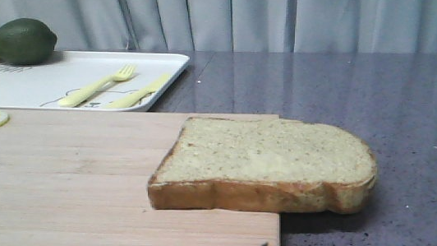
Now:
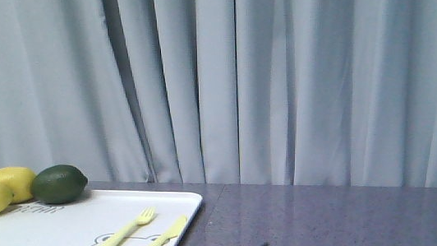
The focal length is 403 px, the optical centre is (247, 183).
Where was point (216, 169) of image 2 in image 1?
[205, 33]
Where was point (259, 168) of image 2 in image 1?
[254, 31]
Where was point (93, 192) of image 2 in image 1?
[65, 53]
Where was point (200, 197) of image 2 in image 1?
[186, 57]
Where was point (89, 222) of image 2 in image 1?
[60, 79]
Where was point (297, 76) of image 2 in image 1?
out of view
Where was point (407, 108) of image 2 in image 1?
out of view
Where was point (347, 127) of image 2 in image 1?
out of view
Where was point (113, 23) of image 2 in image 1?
out of view
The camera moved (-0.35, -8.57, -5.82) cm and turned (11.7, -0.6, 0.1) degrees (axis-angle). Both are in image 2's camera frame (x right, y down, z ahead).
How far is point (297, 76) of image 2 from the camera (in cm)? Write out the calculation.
Same point in image 1: out of view, so can't triangulate
Depth ≈ 73.6 cm
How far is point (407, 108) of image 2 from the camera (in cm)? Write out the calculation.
Same point in image 1: out of view, so can't triangulate
Depth ≈ 74.7 cm
